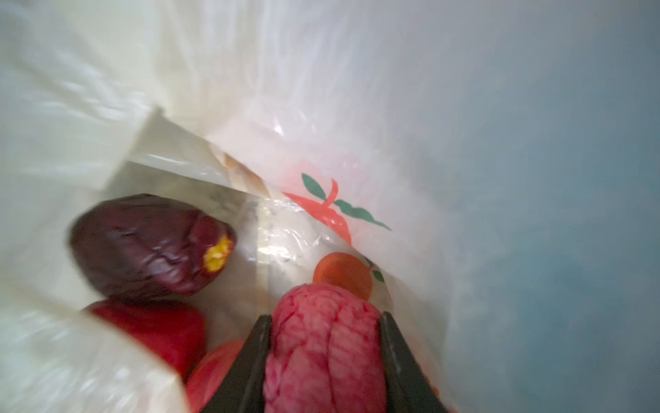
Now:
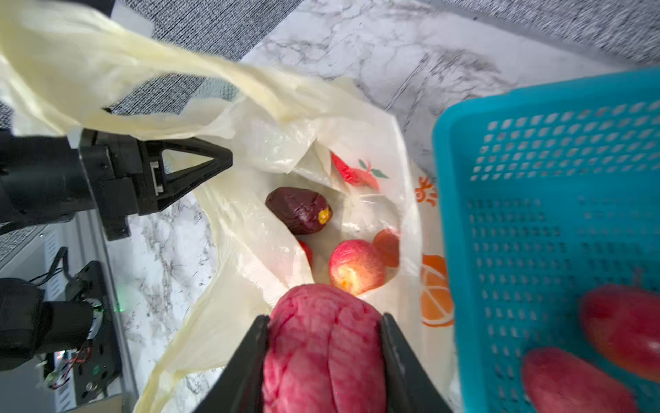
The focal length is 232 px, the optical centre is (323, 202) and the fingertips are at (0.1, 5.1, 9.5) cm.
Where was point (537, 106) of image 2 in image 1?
out of view
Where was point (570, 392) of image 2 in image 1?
out of view
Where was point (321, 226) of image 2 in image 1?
[212, 277]
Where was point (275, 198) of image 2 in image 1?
[87, 238]
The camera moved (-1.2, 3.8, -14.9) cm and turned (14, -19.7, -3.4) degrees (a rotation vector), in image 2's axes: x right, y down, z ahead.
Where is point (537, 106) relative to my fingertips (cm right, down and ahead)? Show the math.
Same point in image 1: out of view, so can't triangulate
Depth by eye ~ 18.6 cm
Right of the camera ~ 17.3 cm
Down from the camera ~ -7.3 cm
From the fingertips = (right, down, depth) - fingertips = (17.3, -7.3, 18.6) - (0.1, 5.1, 9.5) = (17.2, -12.4, 9.1) cm
Is that point where the fingertips would close? no
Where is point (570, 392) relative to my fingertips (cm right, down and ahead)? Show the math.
Same point in image 1: out of view, so can't triangulate
Depth by eye ~ 15.9 cm
Right of the camera ~ 17.0 cm
Down from the camera ~ 12.2 cm
From the fingertips = (right, down, depth) - fingertips = (17.0, 12.2, 15.9) - (0.1, 5.1, 9.5) = (16.9, 7.1, 6.4) cm
Is that point where the fingertips would close? no
